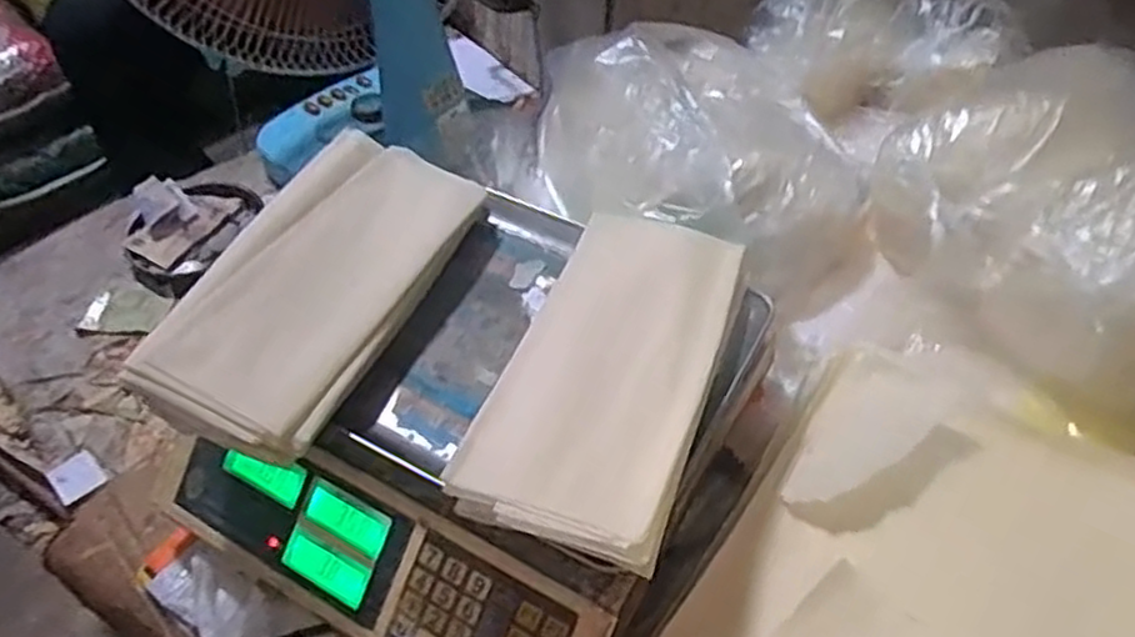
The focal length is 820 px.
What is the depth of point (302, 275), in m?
0.531
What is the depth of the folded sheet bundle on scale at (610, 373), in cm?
50.4
